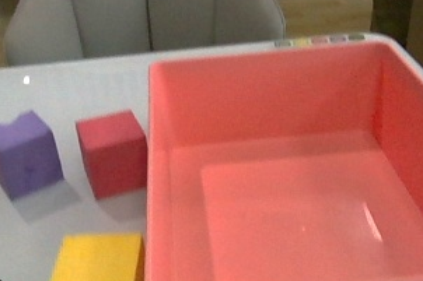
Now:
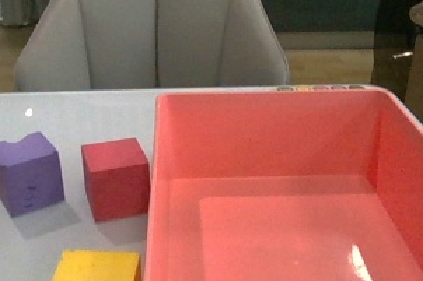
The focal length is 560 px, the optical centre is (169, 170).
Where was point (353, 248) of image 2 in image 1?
[361, 210]
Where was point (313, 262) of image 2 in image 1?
[319, 226]
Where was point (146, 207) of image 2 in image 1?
[145, 182]
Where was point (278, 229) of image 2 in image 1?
[282, 194]
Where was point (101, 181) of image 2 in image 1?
[98, 157]
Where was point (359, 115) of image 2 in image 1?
[360, 68]
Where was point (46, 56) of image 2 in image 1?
[35, 27]
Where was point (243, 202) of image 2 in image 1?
[245, 167]
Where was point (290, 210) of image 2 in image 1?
[294, 173]
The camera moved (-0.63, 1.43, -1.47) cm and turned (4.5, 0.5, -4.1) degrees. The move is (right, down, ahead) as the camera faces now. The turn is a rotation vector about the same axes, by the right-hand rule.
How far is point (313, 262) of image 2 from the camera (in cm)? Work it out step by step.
Same point in image 1: (319, 226)
Lens distortion: small
With the camera's turn undone = (319, 226) rotated by (-4.5, -0.5, 4.1) degrees = (310, 281)
Parallax in y = 281 - 262 = 19 px
Pixels from centre = 281 - 170 = 111 px
Depth = (focal length · move down - pixels from centre · move ahead) / parallax = (560 · 1.43 - 111 · (-1.47)) / 19 = (800.8 - (-163.17)) / 19 = 963.97 / 19 = 50.7 cm
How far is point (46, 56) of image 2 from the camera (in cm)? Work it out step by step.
Same point in image 1: (35, 27)
Lens distortion: small
With the camera's turn undone = (35, 27) rotated by (-4.5, -0.5, 4.1) degrees = (41, 64)
Parallax in y = 64 - 56 = 8 px, too small to triangulate
Depth by eye ≈ 95.3 cm
